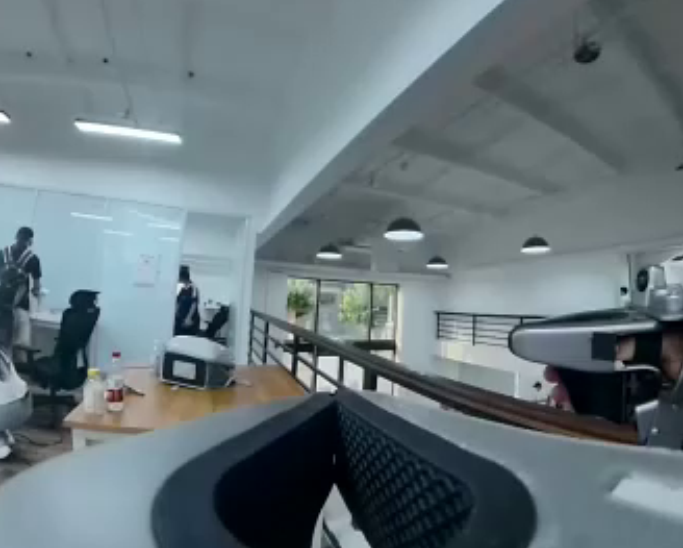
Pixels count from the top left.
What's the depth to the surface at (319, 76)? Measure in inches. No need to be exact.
~95 inches.
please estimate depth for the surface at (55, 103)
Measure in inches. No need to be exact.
~123 inches.
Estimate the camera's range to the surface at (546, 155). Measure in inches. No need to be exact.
~172 inches.
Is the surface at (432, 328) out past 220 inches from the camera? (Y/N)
Y.
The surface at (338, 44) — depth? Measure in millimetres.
~2035 millimetres.
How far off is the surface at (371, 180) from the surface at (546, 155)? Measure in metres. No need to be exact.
~3.02 metres.
